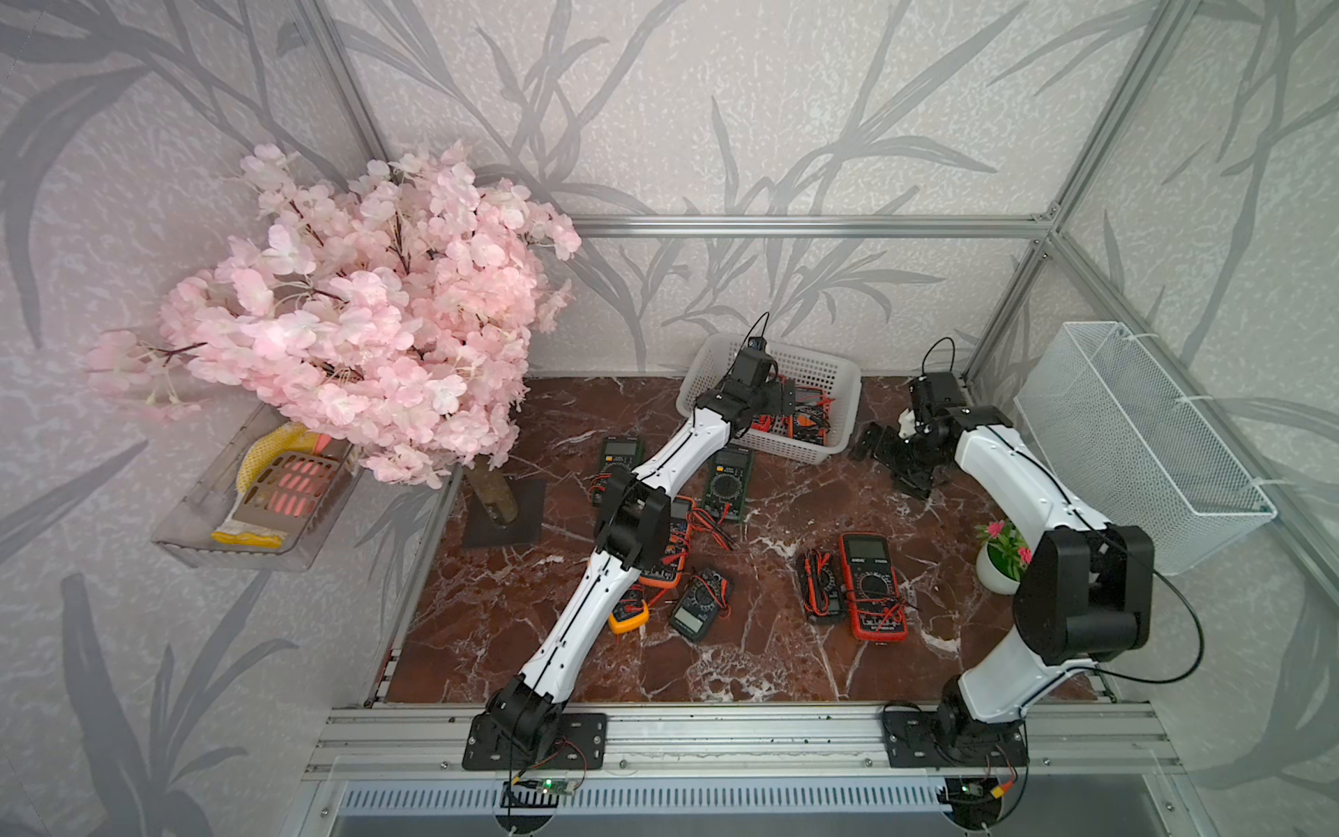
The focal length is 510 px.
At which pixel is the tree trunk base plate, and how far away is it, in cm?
(527, 524), 97.7 cm
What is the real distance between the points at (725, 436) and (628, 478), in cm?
18.4
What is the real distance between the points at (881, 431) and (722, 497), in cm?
32.8
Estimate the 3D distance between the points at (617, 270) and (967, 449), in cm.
74.7
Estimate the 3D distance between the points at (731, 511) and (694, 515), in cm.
8.1
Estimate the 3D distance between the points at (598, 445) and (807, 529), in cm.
47.0
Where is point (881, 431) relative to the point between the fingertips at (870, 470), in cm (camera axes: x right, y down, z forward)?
-0.7, -7.1, -7.8
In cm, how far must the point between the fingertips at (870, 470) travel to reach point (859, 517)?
13.3
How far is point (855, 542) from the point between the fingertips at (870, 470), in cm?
13.5
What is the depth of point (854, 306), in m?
1.136
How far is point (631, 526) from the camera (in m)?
0.721
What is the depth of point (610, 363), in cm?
125.2
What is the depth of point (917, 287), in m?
1.100
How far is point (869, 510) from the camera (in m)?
1.007
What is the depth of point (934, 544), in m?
0.958
